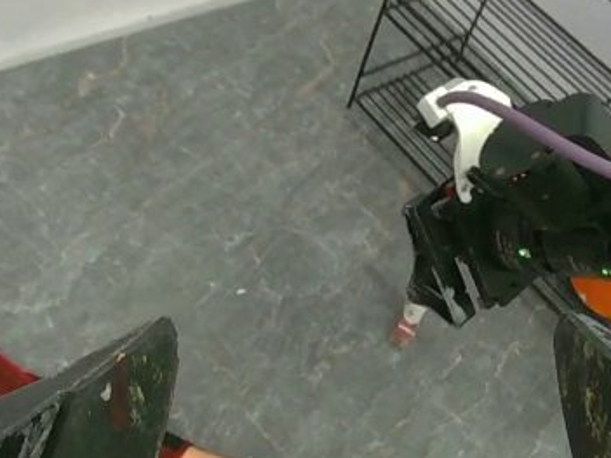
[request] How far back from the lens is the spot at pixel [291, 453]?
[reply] ~56.6 cm.
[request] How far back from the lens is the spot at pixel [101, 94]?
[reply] ~75.3 cm.
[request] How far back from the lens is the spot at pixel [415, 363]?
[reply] ~63.5 cm.
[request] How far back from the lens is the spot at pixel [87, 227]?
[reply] ~65.6 cm.
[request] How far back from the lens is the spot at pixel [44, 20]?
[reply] ~76.6 cm.
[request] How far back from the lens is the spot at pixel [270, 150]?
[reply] ~75.3 cm.
